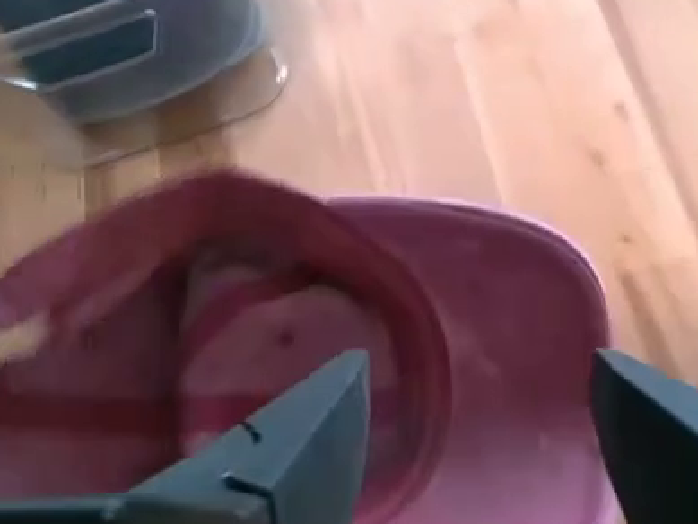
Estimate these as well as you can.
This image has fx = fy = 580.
What's the distance to the point at column 646, row 104 from the camera position in cm? No need to be exact. Leave out the unit.
29
Quick check: how far is the point at column 582, row 185 from the point at column 591, row 490 in cm? No need to be exact. Leave out the unit.
15
More than 60cm between the camera and the hat near column 298, row 334? Return a boolean.
False
What is the depth value of the point at column 542, row 180 in cm? No need to be exact. Leave out the unit.
29
depth from camera for the point at column 523, row 505
(Unit: cm) No need to be exact. Leave out the unit.
24
Quick one: the point at column 196, row 508 nearer the lens than the point at column 591, row 490? Return a boolean.
True
Measure the straight-line distance from the hat near column 298, row 334 to the point at column 196, row 508. (Unit: cm) No need to be exact. Leave out the unit.
24
Does the point at column 397, row 478 sit beyond the 50cm mark from the camera? Return a boolean.
False
